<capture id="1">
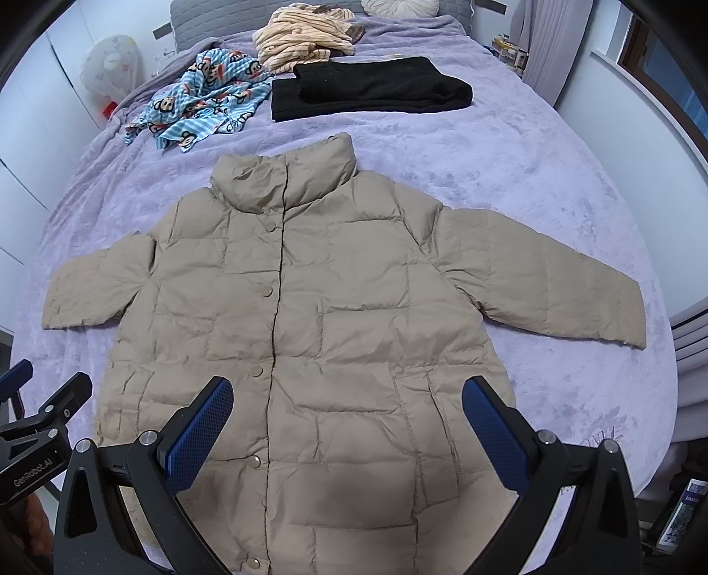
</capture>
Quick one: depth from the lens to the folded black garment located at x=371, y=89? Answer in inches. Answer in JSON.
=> {"answer_in": 19.5}
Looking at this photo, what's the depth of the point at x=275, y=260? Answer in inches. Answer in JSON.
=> {"answer_in": 13.9}
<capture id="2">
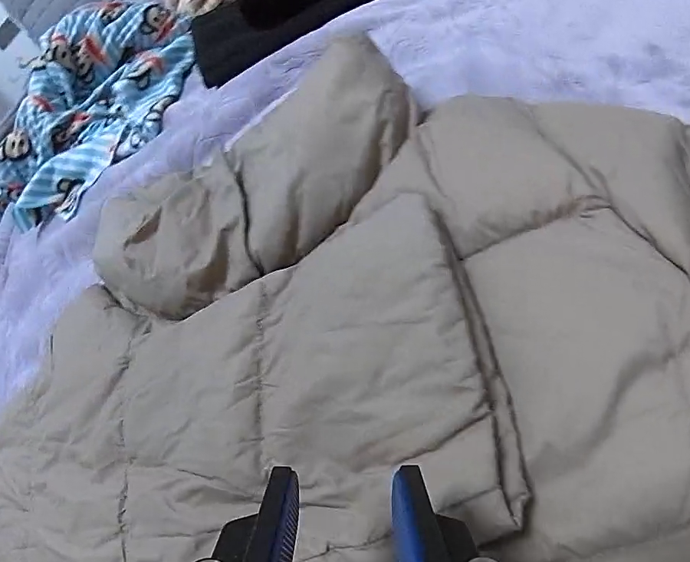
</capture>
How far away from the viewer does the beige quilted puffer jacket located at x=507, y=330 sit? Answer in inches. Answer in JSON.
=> {"answer_in": 6.3}
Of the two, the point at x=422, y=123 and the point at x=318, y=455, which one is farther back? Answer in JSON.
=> {"answer": "point at x=422, y=123"}
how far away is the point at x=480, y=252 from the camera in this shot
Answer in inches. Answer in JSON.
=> {"answer_in": 7.2}
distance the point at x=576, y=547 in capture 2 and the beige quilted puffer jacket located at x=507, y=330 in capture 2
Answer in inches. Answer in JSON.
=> {"answer_in": 3.1}
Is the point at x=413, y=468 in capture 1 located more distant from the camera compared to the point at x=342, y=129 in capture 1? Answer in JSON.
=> {"answer": false}
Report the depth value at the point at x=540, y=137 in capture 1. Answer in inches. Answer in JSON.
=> {"answer_in": 17.9}
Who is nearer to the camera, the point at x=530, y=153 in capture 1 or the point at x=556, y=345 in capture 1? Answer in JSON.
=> {"answer": "point at x=556, y=345 in capture 1"}
